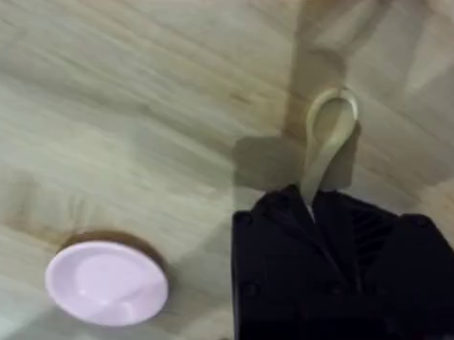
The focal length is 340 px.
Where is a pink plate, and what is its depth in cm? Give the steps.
Pixel: (107, 284)
Endpoints: (46, 270), (166, 296)
Span in the image = sqrt((166 - 46)^2 + (296 - 270)^2) = 123 px
Real span ≈ 7.9 cm
Depth = focal length * real span / span in the image = 340 * 7.9 / 123 = 21.8 cm
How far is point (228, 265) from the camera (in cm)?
23.5
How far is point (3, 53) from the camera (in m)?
0.162
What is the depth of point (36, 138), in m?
0.185
